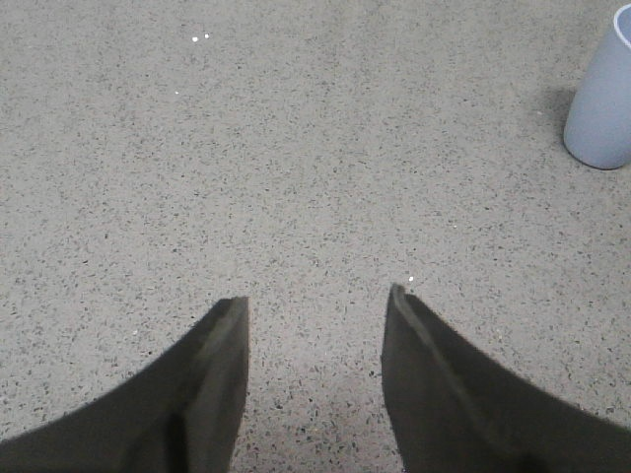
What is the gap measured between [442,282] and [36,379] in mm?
252

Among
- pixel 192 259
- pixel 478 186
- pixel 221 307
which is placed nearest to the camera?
pixel 221 307

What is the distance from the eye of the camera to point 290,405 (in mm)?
275

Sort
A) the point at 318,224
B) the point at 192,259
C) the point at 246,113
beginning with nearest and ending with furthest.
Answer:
the point at 192,259 → the point at 318,224 → the point at 246,113

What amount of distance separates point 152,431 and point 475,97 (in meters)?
0.423

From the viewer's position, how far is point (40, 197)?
13.74 inches

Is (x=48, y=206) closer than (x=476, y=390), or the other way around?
(x=476, y=390)

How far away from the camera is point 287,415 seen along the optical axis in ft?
0.894

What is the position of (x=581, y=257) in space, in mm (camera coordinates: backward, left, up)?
(-340, -185, -30)

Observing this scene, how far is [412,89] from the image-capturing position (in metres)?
0.434

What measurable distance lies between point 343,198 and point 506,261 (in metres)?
0.122

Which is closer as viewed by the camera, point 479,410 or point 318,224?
point 479,410

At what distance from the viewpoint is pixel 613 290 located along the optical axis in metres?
0.326

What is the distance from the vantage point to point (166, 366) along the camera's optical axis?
8.4cm

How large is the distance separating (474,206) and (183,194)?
0.216 metres

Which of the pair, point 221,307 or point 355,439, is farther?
point 355,439

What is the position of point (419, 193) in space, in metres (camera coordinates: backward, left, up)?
(-0.366, -0.078, 0.016)

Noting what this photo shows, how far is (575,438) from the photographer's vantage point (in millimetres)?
62

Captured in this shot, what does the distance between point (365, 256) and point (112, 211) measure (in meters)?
0.181

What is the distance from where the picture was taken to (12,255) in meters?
0.321

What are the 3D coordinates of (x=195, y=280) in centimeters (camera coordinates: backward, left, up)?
(-31.7, 7.9, -4.3)

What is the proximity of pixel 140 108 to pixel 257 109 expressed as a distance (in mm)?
97

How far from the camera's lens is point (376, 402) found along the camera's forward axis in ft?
0.910
